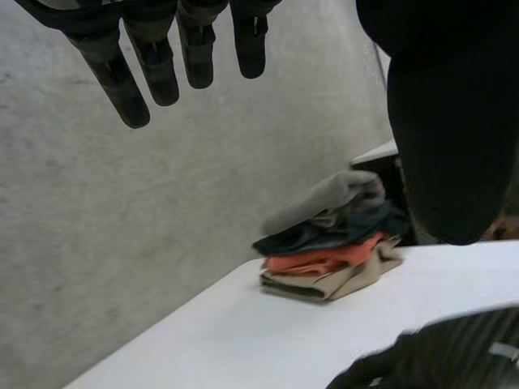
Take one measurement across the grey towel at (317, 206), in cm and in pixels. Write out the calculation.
Real span: about 24.9 cm
Endpoints: (262, 230), (379, 180)
Span in pixels = sqrt((379 - 262)^2 + (230 - 180)^2) = 127 px
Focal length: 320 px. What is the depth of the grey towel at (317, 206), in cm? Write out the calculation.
Distance = focal length * real span / span in pixels = 320 * 24.9 / 127 = 62.7 cm
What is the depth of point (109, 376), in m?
0.55
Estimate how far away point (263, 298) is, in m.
0.67
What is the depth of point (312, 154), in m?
1.42
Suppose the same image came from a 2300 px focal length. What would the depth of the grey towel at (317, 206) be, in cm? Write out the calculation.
Distance = focal length * real span / span in pixels = 2300 * 24.9 / 127 = 450.9 cm
